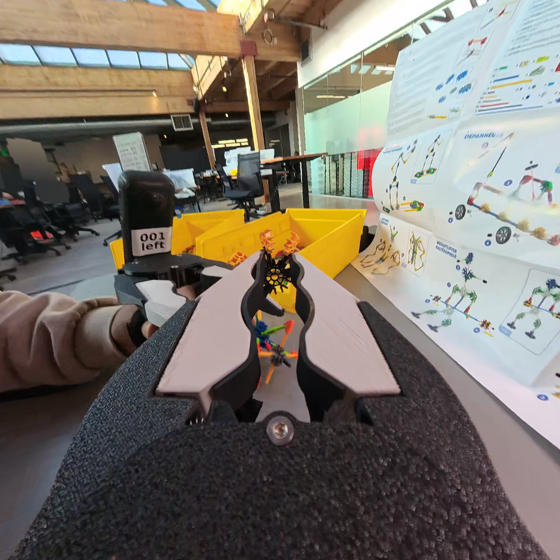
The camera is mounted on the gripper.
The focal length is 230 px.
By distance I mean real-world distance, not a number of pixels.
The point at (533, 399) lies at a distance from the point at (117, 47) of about 583.4 cm.
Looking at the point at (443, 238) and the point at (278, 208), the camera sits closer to the point at (443, 238).
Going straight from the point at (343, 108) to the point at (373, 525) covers 603.1 cm.
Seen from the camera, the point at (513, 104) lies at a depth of 25.9 cm.
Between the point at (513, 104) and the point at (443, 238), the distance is 15.4 cm.
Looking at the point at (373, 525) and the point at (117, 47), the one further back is the point at (117, 47).
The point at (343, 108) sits 476.6 cm from the camera.
